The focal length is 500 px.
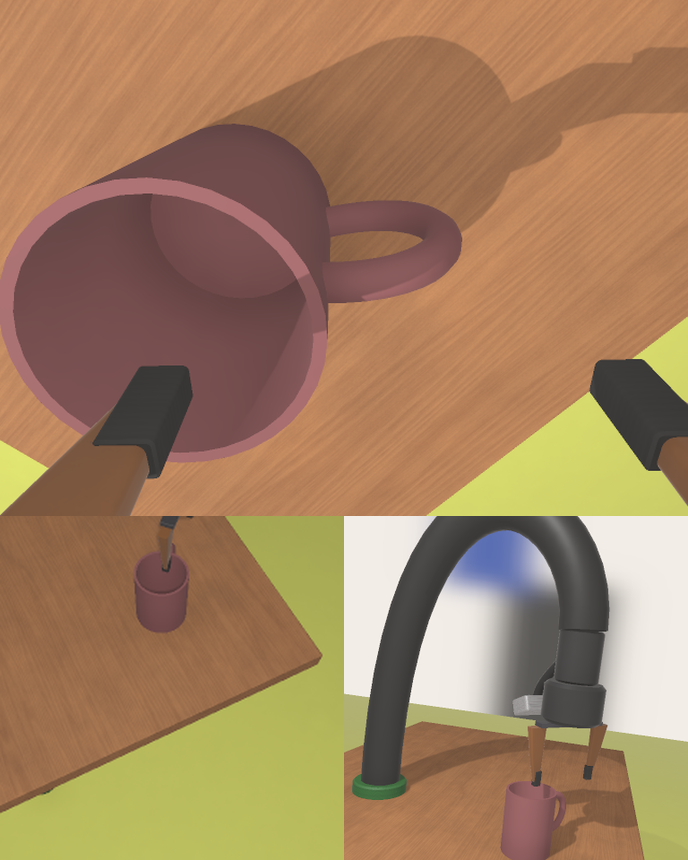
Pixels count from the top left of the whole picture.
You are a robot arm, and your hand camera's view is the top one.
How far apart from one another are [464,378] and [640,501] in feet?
4.211

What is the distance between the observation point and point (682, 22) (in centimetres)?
16.2

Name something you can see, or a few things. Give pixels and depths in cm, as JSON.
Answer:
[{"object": "mug", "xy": [201, 284], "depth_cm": 18.9}]

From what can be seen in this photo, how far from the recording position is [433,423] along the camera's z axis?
22.0 cm

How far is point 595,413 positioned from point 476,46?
1.127 meters

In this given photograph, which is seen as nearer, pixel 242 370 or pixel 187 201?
pixel 242 370

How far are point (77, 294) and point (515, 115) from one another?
148 mm

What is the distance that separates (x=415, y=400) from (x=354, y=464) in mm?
44

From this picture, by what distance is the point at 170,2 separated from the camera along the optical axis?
6.19 inches

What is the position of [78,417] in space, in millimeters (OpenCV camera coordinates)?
(-60, 36, 112)

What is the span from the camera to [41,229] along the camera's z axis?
95 millimetres

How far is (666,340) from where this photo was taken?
1016mm

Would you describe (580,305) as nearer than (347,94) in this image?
No

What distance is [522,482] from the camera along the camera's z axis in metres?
1.154

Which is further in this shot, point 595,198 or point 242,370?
point 595,198

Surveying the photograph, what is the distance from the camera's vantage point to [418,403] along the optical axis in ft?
0.709

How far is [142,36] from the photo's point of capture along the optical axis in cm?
16.1

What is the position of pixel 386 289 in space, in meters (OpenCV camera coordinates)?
(0.010, 0.007, 0.112)
